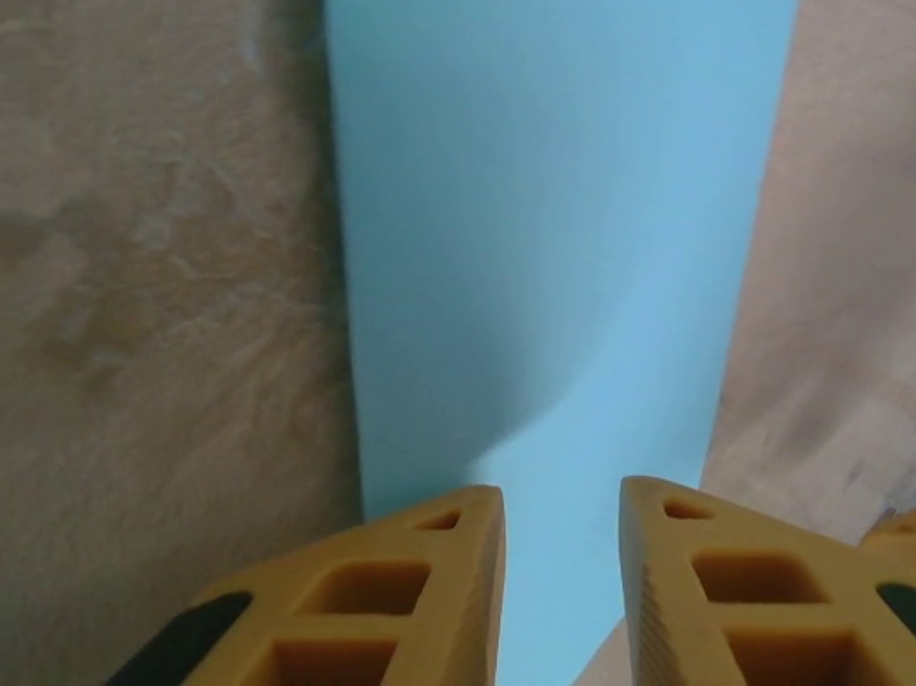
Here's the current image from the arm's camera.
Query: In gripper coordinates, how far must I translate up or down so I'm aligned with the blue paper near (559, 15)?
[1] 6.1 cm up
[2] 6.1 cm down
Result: [1] 6.1 cm up
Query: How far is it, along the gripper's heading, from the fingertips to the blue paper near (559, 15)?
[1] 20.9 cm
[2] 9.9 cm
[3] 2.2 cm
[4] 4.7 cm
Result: [3] 2.2 cm
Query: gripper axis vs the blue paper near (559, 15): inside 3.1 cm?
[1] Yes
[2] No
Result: [2] No
